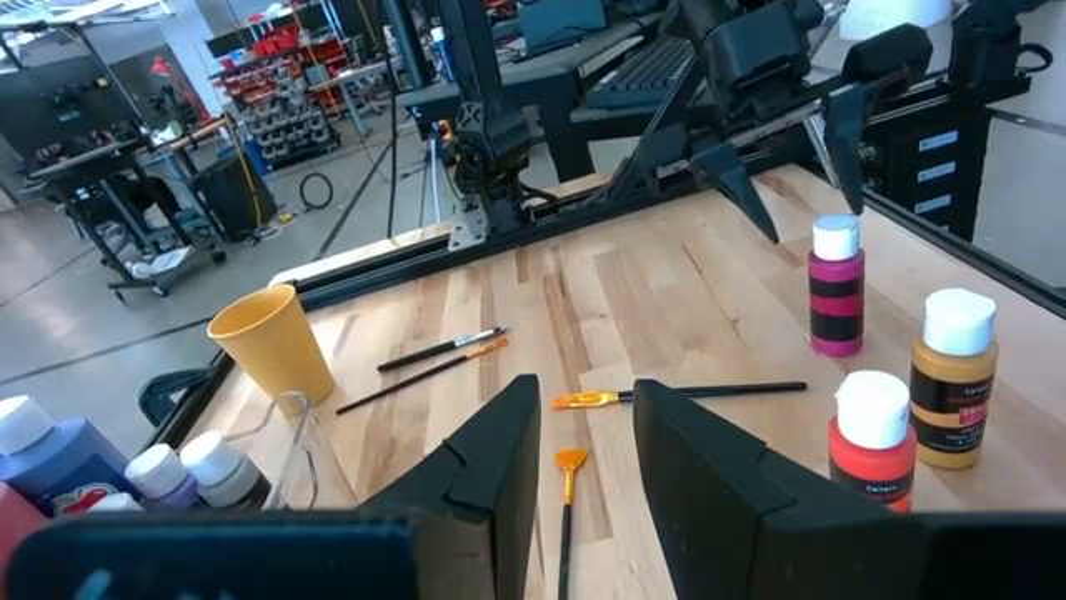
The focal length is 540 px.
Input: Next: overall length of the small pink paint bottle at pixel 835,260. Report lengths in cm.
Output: 10.6
